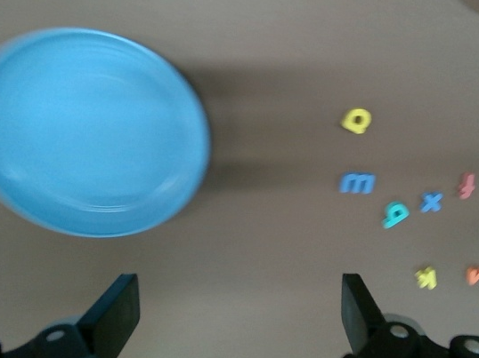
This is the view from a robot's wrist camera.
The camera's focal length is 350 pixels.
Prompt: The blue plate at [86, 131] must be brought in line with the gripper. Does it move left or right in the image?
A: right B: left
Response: A

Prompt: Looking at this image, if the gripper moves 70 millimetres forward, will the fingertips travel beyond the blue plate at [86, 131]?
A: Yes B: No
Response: B

